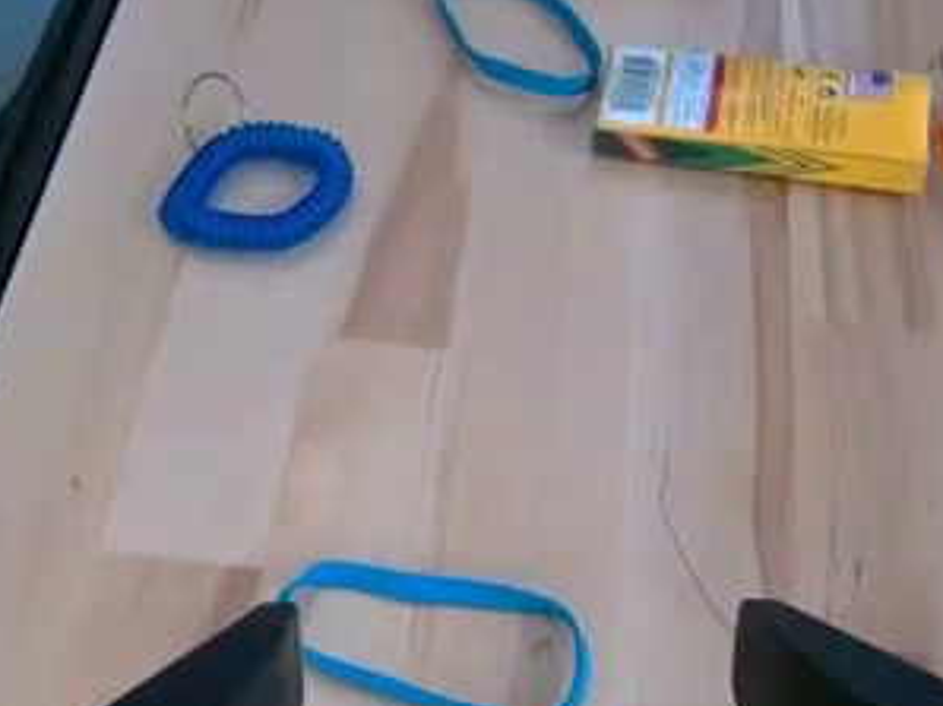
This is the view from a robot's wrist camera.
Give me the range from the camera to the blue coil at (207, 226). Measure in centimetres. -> 30.0 centimetres
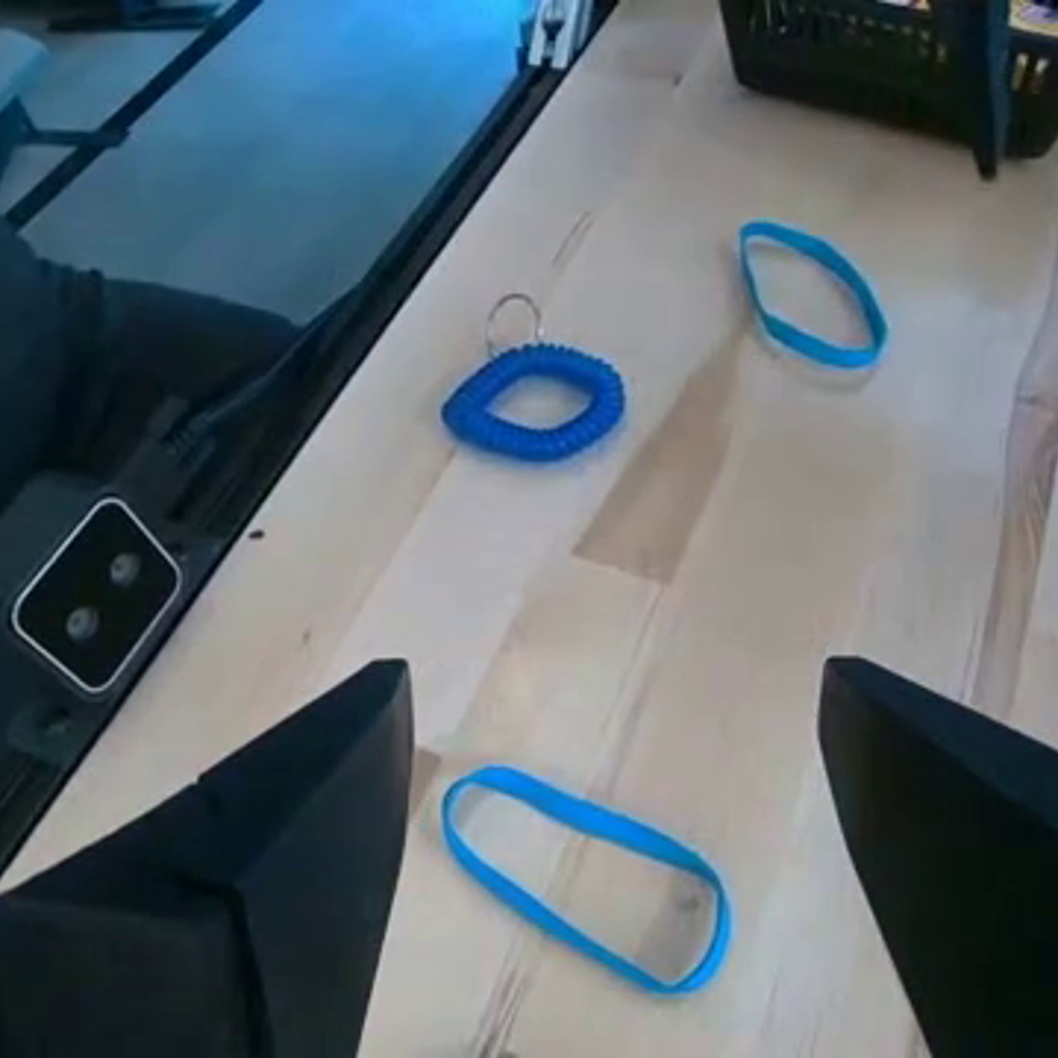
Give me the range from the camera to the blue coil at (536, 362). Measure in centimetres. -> 32.0 centimetres
